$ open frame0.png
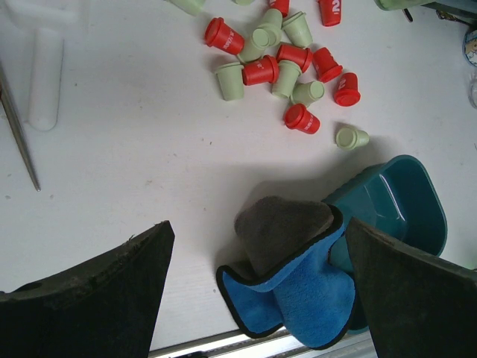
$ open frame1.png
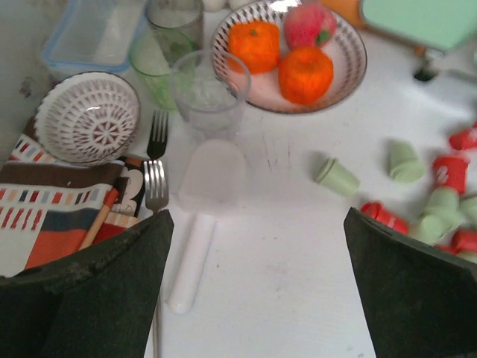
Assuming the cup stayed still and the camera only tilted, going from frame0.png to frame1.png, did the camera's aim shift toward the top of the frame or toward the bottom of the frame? toward the top of the frame
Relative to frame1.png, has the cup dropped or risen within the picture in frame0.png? risen
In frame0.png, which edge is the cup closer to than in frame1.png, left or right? left
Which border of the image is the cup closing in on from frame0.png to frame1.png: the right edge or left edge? right edge
